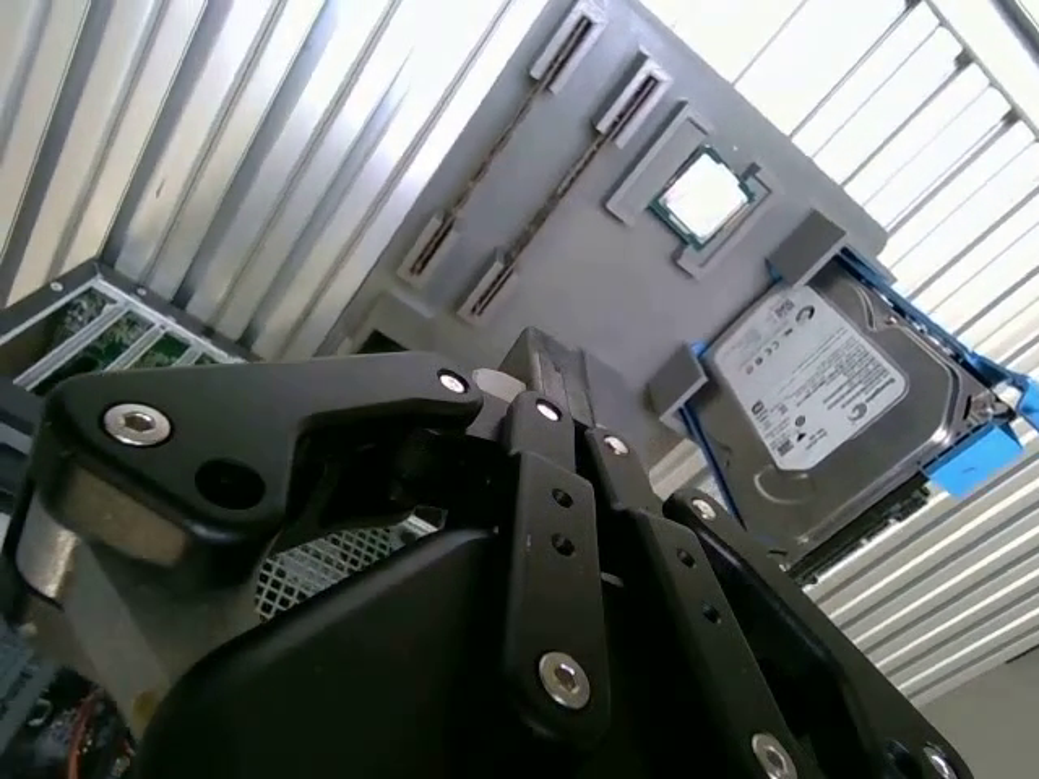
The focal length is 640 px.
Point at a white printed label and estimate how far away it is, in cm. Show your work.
Position in the image: (809, 382)
Opposite edges: (750, 417), (856, 329)
Span in the image = sqrt((856 - 750)^2 + (417 - 329)^2) = 138 px
True span: about 5.8 cm
Distance = focal length * true span / span in the image = 640 * 5.8 / 138 = 26.9 cm
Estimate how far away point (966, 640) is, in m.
0.50
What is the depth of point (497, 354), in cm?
35.9
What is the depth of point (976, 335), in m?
0.36
